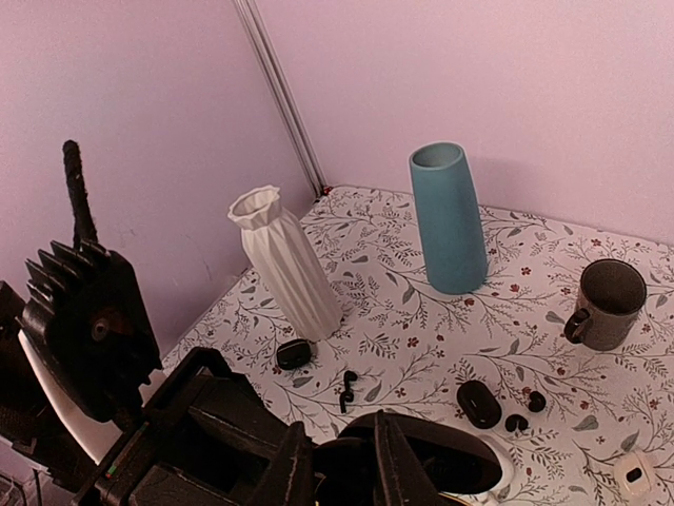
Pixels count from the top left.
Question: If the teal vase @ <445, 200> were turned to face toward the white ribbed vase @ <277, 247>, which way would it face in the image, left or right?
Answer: Left

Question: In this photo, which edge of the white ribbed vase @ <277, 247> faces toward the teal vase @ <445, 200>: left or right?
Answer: Right

